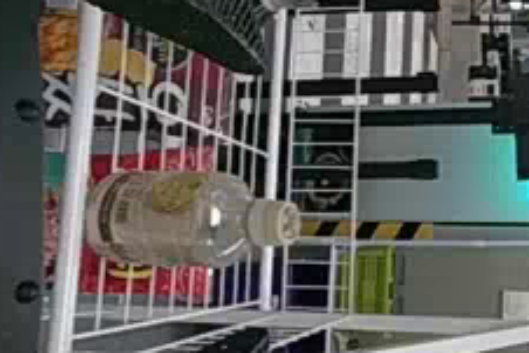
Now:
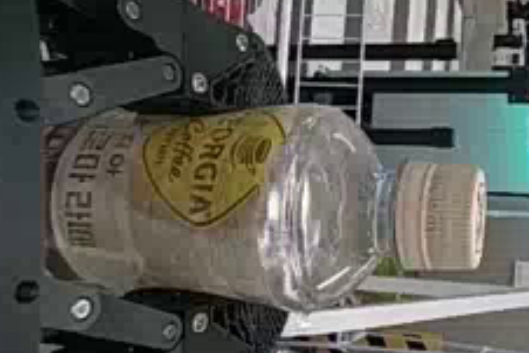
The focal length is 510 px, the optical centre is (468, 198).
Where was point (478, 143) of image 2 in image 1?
[462, 174]
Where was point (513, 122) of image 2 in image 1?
[498, 152]
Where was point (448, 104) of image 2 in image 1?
[432, 135]
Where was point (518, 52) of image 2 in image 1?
[493, 83]
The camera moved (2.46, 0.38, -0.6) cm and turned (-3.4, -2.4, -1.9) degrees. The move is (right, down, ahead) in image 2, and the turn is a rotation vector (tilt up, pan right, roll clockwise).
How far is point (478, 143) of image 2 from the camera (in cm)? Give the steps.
Same point in image 1: (462, 174)
Lens distortion: small
Without the rotation = (462, 174) rotated by (3.4, 2.4, 1.9) degrees = (485, 144)
Shift in x = 485 − 478 = 7 px, too small to triangulate
Depth by eye ≈ 225.8 cm
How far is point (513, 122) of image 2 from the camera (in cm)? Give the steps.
Same point in image 1: (498, 152)
Lens distortion: small
Without the rotation = (498, 152) rotated by (3.4, 2.4, 1.9) degrees = (522, 122)
Shift in x = 522 − 513 = 9 px, too small to triangulate
Depth by eye ≈ 224.7 cm
